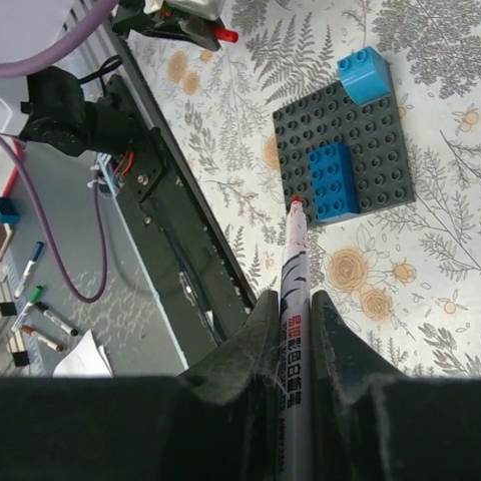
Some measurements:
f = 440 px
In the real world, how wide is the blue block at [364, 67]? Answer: 41 mm
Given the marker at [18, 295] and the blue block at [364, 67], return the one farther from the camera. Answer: The marker
